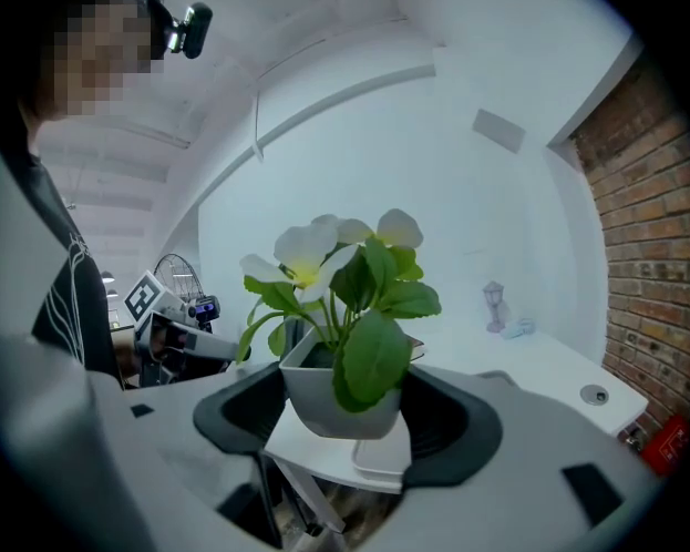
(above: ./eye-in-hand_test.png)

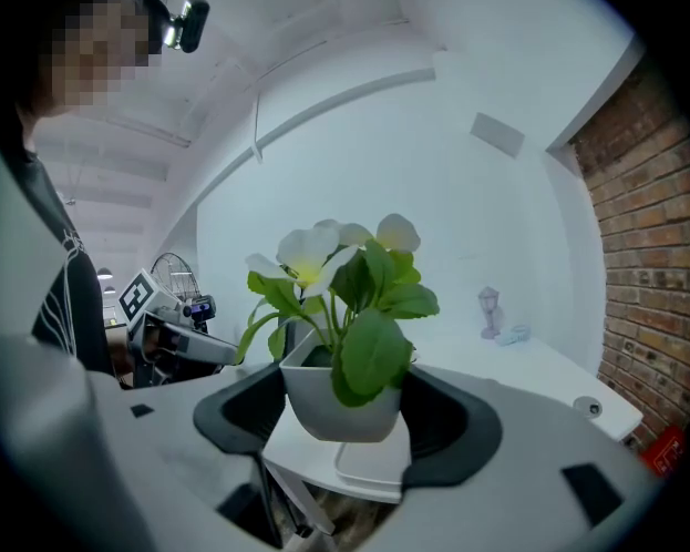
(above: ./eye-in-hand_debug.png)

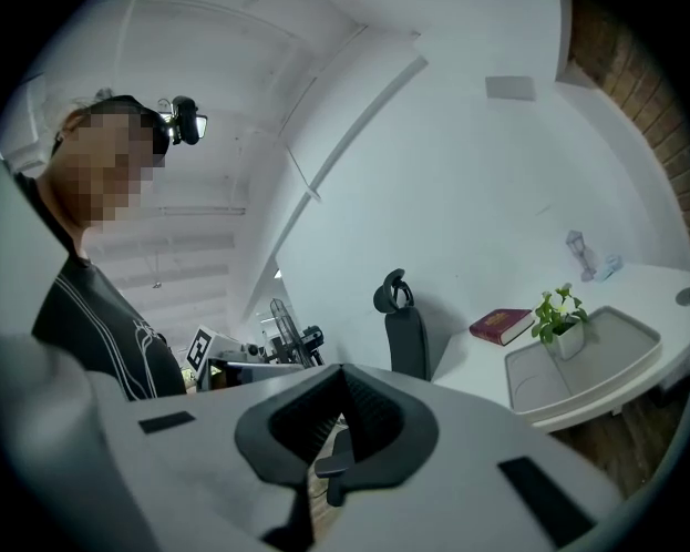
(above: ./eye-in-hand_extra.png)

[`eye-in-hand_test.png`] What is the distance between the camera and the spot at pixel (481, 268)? 55.2 centimetres.
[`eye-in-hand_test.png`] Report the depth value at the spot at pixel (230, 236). 109.6 centimetres.
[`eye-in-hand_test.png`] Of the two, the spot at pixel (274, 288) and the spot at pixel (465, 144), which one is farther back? The spot at pixel (465, 144).
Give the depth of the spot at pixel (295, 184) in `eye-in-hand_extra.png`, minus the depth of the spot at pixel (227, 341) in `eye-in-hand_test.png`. 119.6 centimetres.
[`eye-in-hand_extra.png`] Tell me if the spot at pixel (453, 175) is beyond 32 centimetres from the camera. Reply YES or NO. YES.
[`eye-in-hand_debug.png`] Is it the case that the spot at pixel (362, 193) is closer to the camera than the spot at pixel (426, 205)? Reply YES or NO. NO.
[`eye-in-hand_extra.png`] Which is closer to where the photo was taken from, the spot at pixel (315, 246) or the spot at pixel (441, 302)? The spot at pixel (441, 302).
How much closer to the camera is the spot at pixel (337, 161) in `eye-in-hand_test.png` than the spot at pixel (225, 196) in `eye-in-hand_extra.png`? 131.2 centimetres.
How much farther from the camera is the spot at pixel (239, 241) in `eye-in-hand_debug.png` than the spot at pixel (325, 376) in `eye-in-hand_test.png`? 95.7 centimetres.
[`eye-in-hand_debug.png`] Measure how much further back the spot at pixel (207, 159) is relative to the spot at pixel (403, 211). 52.6 centimetres.
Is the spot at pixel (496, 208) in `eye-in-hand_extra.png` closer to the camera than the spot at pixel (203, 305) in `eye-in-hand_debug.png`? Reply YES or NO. YES.
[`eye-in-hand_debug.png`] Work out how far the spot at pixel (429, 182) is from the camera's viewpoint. 61.0 centimetres.
